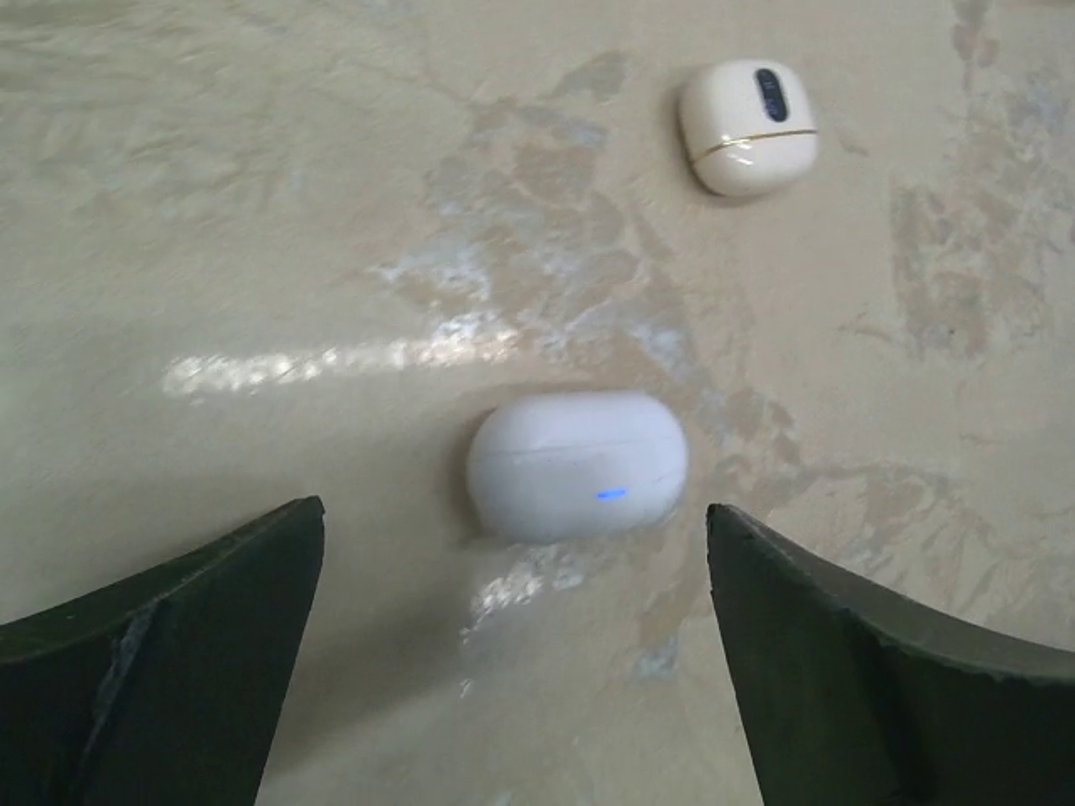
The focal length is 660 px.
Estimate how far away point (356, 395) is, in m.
0.166
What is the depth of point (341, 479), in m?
0.162
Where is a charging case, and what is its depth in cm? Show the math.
Pixel: (744, 109)
Endpoints: (732, 63), (764, 191)
Apparent size = sqrt((764 - 732)**2 + (191 - 63)**2) = 132 px
True size ~ 4.3 cm
Depth = focal length * true size / apparent size = 660 * 4.3 / 132 = 21.5 cm
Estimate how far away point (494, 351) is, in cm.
18.6
